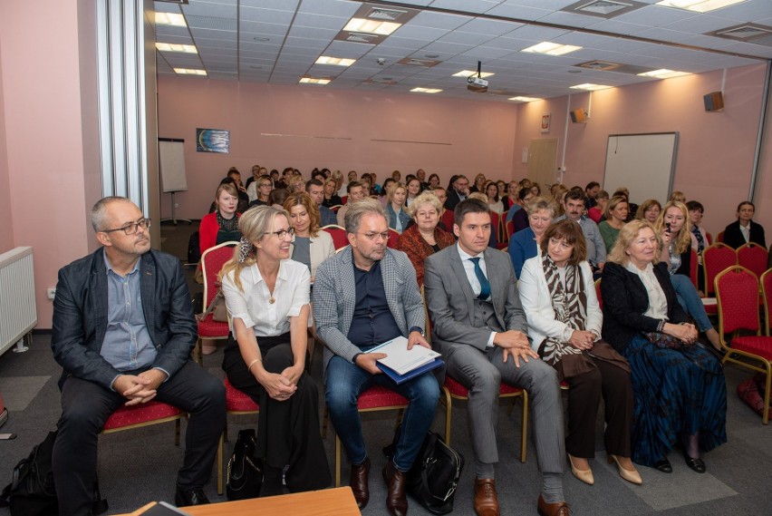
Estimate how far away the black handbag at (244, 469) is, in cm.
254.7
